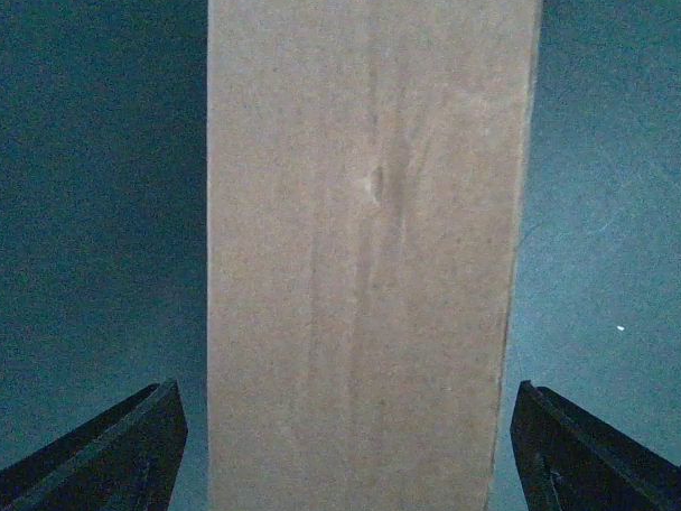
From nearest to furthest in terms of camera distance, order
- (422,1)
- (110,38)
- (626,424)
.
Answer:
1. (422,1)
2. (110,38)
3. (626,424)

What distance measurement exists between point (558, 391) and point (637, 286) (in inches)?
2.05

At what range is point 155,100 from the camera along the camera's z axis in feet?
0.51

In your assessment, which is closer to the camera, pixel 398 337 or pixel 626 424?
pixel 398 337

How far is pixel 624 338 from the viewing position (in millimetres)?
173

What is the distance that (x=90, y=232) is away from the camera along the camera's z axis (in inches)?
6.34

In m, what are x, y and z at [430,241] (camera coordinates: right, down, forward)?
(0.014, -0.002, 0.069)

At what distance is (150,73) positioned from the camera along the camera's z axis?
154mm

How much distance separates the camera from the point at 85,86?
154 mm

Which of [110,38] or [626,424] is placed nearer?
[110,38]

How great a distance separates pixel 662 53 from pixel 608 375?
0.12 meters

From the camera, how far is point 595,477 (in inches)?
2.53

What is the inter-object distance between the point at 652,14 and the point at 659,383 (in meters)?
0.14

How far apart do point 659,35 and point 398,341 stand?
16.5cm

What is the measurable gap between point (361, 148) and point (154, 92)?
0.12 m

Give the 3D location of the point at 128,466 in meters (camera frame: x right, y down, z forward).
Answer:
(-0.036, 0.035, 0.073)

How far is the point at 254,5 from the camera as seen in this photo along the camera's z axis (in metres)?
0.07

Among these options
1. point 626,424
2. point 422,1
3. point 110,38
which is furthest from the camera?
point 626,424

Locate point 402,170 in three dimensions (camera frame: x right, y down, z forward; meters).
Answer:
(0.010, -0.013, 0.068)

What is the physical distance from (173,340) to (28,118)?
94mm

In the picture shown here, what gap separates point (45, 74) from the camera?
0.501 ft

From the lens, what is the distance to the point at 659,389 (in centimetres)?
17.7

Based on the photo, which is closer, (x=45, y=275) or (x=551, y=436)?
(x=551, y=436)
